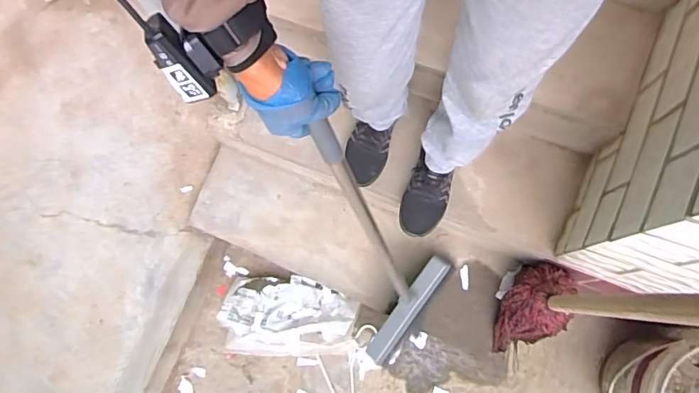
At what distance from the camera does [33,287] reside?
139.5 centimetres

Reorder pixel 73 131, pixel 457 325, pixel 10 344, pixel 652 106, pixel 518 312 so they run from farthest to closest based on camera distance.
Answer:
pixel 73 131 > pixel 10 344 > pixel 457 325 > pixel 518 312 > pixel 652 106

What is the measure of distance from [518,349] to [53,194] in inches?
56.15

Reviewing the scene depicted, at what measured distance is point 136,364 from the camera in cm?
131.7

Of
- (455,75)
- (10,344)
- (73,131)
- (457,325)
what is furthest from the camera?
(73,131)

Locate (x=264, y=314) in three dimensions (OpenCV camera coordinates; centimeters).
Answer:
(-24.2, 33.8, 141.0)

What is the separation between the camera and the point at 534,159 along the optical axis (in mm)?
1129

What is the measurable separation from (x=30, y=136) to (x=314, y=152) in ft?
3.23

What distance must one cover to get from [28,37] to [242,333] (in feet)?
4.00

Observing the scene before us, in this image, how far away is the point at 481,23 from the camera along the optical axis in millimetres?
582

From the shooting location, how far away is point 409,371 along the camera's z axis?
1419 millimetres

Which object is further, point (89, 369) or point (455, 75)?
point (89, 369)

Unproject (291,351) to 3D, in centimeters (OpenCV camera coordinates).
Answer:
(-15.9, 42.6, 135.7)

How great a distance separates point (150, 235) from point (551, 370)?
1.21 meters

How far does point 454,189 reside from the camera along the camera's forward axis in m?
1.11

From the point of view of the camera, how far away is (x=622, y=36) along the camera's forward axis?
989 millimetres

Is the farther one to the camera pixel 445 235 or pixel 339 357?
pixel 339 357

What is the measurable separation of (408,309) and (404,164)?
1.103 ft

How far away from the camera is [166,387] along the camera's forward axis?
1420 mm

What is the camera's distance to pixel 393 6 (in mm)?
562

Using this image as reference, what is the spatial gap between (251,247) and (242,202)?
0.13 metres

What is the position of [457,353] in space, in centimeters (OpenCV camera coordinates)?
(30.9, 45.1, 141.7)
